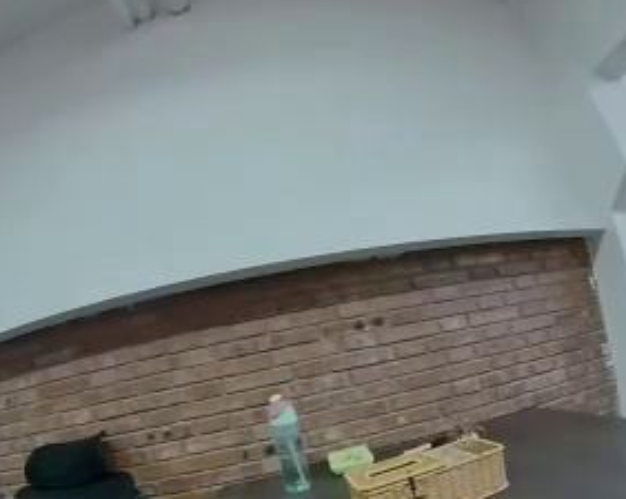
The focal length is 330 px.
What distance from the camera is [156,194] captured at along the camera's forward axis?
1142mm

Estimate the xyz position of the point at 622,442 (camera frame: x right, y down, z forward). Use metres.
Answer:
(0.711, 0.381, 0.487)

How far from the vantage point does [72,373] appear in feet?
3.407

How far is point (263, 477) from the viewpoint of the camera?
92.4 centimetres

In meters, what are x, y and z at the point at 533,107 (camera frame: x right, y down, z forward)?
(0.994, -0.734, 1.439)

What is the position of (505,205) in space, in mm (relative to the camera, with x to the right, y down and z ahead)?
(716, -204, 1205)

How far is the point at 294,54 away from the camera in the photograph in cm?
140.9

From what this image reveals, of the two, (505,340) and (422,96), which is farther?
(422,96)

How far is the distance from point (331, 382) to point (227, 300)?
1.503 ft

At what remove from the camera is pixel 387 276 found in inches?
47.60

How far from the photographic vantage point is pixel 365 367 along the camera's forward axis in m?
1.082

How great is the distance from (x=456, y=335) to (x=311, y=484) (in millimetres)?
739

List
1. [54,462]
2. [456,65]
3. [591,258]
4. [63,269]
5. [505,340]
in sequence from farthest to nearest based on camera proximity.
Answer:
[456,65]
[591,258]
[505,340]
[63,269]
[54,462]

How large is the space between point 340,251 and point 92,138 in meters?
1.041

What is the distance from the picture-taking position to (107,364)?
1.056 metres

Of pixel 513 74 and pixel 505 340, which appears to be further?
pixel 513 74

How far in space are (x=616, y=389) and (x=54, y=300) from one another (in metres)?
2.290

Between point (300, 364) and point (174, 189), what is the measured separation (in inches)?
28.71

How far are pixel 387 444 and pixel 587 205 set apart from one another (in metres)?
1.336

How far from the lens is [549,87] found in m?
1.465

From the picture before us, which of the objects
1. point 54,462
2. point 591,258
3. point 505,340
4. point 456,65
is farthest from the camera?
point 456,65

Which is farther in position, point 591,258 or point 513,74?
point 513,74

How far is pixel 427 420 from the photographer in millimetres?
1015
